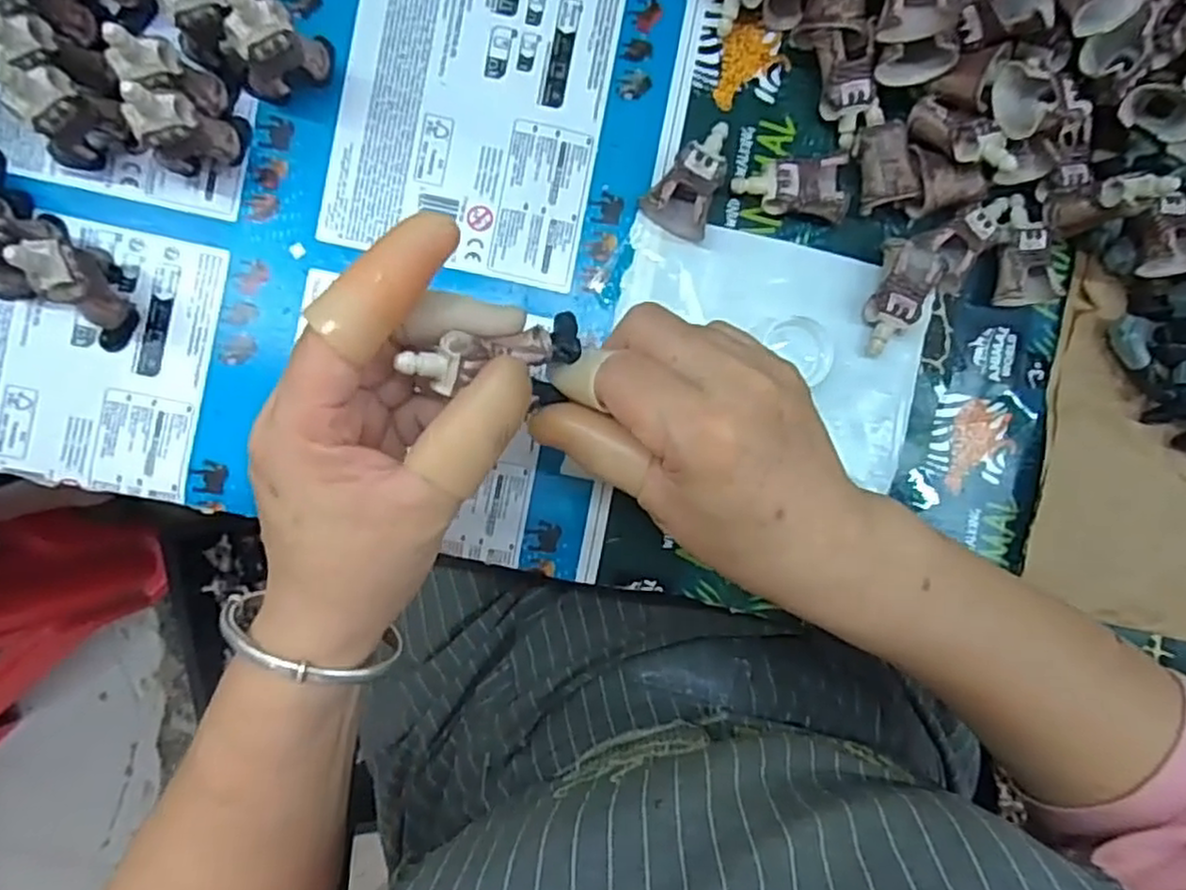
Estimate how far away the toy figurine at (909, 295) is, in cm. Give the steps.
Opposite edges: (923, 233), (880, 354)
Physical span ≈ 5.7 cm
Span in the image = √((923 - 880)² + (354 - 233)²) = 128 px
Focal length ≈ 720 px
Depth = focal length · physical span / span in the image = 720 · 5.7 / 128 = 32.1 cm
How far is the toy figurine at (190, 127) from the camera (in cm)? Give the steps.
Opposite edges: (119, 91), (244, 151)
Physical span ≈ 5.2 cm
Span in the image = √((244 - 119)² + (151 - 91)²) = 139 px
Depth = focal length · physical span / span in the image = 720 · 5.2 / 139 = 26.9 cm
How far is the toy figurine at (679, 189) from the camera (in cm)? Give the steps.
Opposite edges: (721, 121), (679, 238)
Physical span ≈ 5.4 cm
Span in the image = √((721 - 679)² + (238 - 121)²) = 124 px
Depth = focal length · physical span / span in the image = 720 · 5.4 / 124 = 31.4 cm
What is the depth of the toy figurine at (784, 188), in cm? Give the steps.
Opposite edges: (732, 192), (846, 186)
Physical span ≈ 5.0 cm
Span in the image = √((846 - 732)² + (192 - 186)²) = 114 px
Depth = focal length · physical span / span in the image = 720 · 5.0 / 114 = 31.6 cm
